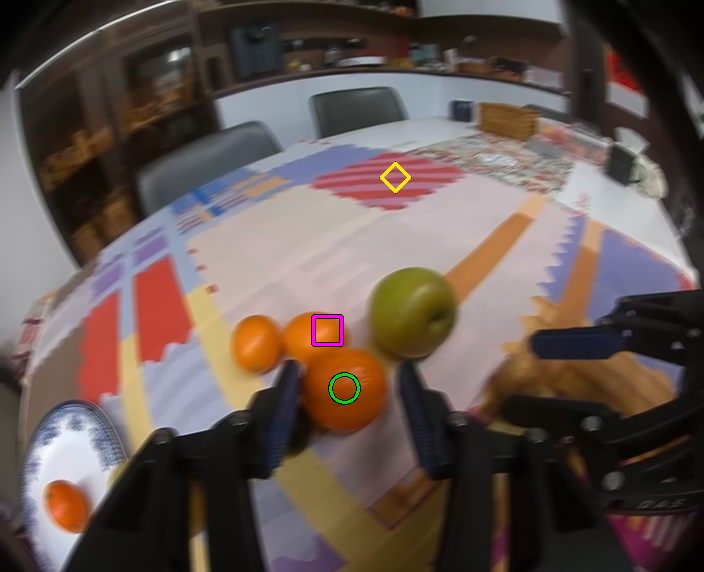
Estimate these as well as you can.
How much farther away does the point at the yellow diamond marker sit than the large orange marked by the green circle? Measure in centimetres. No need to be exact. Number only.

24

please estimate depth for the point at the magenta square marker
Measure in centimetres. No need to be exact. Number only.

14

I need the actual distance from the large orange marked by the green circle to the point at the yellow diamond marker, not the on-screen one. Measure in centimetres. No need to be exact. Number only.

32

